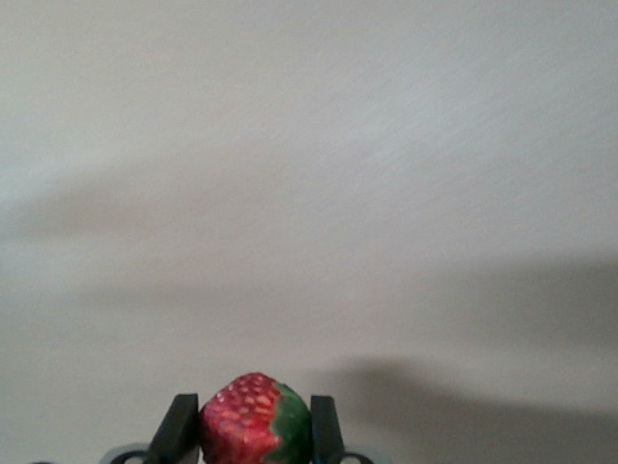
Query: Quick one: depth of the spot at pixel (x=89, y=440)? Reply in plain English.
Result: The z-distance from the camera to the spot at pixel (x=89, y=440) is 28.6 cm.
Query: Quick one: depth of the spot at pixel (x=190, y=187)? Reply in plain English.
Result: The z-distance from the camera to the spot at pixel (x=190, y=187) is 24.3 cm.
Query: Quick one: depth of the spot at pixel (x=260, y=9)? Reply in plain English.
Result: The z-distance from the camera to the spot at pixel (x=260, y=9) is 22.0 cm.
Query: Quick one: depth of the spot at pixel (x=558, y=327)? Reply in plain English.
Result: The z-distance from the camera to the spot at pixel (x=558, y=327) is 17.9 cm.
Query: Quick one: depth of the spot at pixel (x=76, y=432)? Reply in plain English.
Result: The z-distance from the camera to the spot at pixel (x=76, y=432) is 29.0 cm.
